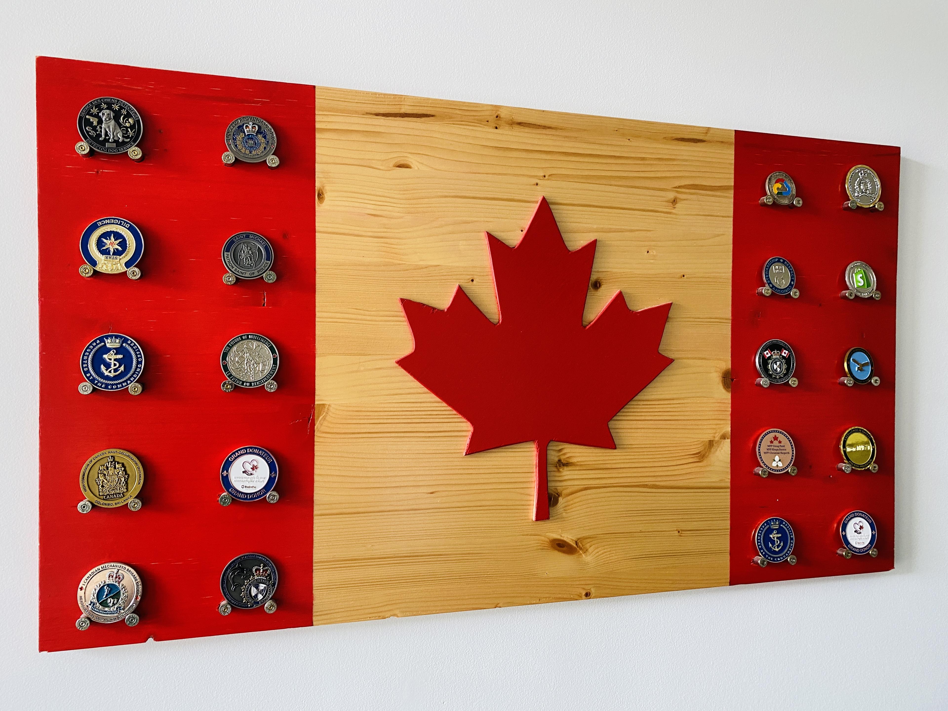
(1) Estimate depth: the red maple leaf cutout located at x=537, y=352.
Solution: About 63.4 centimetres
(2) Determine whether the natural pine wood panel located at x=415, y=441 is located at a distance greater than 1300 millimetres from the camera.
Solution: No
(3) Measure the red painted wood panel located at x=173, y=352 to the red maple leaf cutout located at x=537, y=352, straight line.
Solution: About 27.8 centimetres
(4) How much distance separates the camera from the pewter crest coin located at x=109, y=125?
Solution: About 55.8 centimetres
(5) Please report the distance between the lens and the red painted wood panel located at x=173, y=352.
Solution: About 57.4 centimetres
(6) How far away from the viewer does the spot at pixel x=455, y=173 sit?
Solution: About 62.4 centimetres
